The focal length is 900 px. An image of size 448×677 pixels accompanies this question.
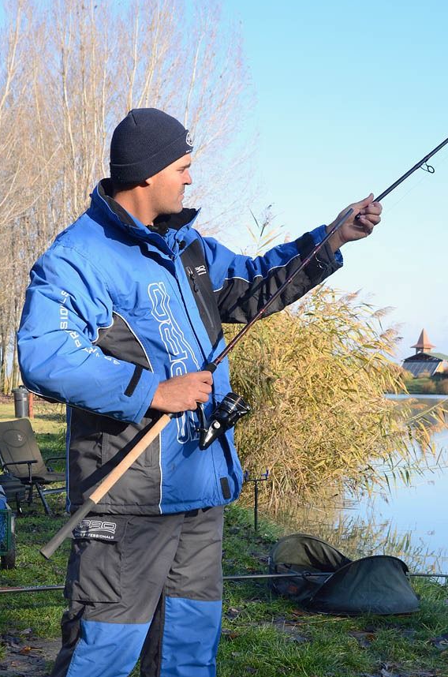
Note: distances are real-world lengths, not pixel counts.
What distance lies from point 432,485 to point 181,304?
402 inches

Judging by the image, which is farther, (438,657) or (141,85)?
(141,85)

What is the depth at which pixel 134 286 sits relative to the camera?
2.66 m

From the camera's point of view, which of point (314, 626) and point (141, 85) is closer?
point (314, 626)

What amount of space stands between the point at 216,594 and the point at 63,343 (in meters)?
0.95

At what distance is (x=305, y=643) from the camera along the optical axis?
450 centimetres

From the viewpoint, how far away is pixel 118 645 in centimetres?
249

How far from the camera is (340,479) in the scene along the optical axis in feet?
33.2

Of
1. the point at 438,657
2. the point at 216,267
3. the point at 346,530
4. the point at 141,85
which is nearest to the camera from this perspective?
the point at 216,267

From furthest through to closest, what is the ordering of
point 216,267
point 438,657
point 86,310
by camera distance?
1. point 438,657
2. point 216,267
3. point 86,310

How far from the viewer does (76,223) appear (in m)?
2.73

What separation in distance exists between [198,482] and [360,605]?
8.61ft

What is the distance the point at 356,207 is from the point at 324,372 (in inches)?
266

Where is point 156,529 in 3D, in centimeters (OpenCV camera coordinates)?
(-20, 56, 260)

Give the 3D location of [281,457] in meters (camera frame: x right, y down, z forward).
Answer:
(0.62, 1.28, 9.64)

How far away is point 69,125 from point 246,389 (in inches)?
649

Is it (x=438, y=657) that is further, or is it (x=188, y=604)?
(x=438, y=657)

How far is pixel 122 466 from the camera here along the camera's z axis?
8.14 feet

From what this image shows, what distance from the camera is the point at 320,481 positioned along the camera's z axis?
32.4 feet

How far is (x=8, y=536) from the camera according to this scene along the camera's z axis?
228 inches

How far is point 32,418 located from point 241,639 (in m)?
17.9

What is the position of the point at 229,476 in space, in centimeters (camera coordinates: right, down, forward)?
(2, 44, 282)

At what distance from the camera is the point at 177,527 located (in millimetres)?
2661
